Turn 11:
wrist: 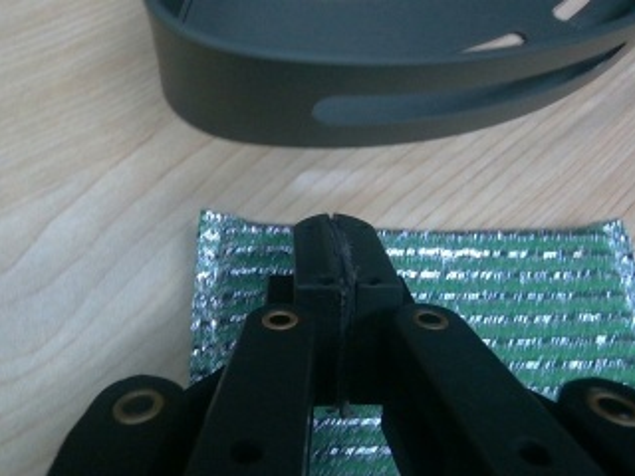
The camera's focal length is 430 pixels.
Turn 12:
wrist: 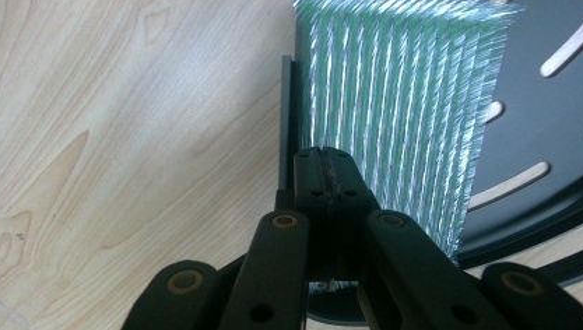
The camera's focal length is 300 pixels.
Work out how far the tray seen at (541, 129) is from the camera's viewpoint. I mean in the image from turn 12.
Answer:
It's 14.8cm away.
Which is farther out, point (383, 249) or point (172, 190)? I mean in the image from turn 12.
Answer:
Point (172, 190) is further.
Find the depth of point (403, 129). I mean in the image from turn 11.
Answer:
Approximately 14.4cm.
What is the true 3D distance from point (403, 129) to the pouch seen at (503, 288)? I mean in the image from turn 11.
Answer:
Close to 5.9cm.
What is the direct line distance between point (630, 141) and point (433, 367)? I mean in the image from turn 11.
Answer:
~15.5cm
